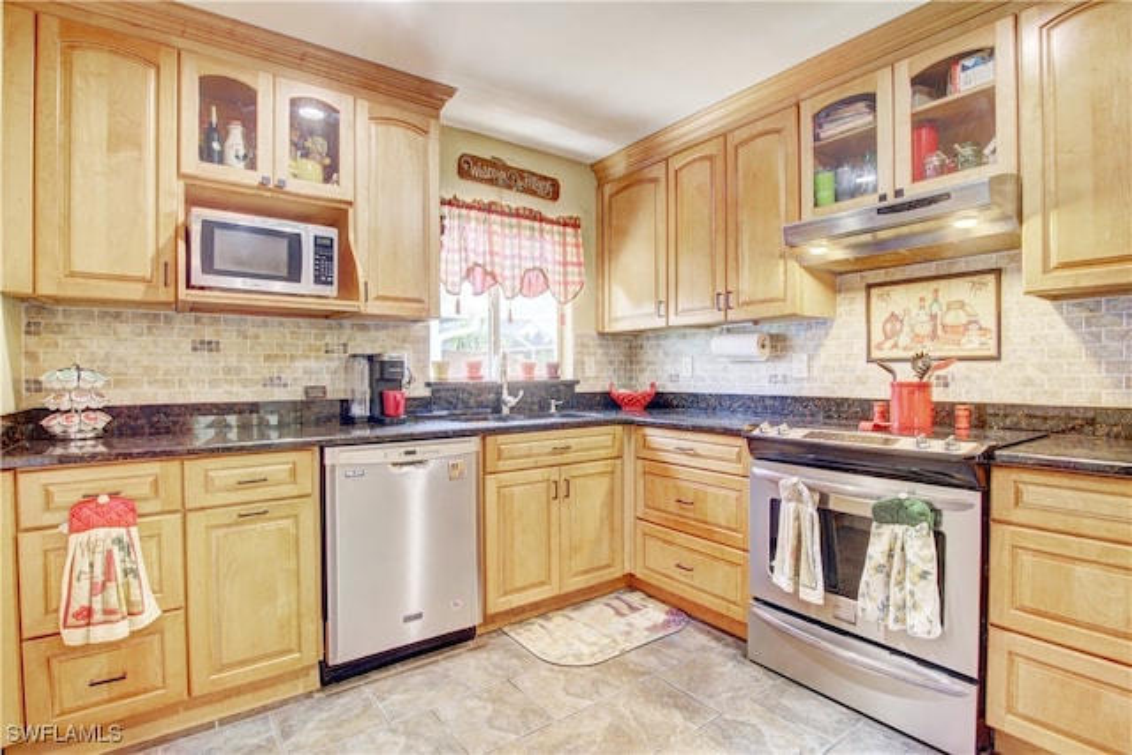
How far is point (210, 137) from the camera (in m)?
2.258
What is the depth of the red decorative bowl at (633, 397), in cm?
369.1
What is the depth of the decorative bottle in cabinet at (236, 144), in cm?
227.5
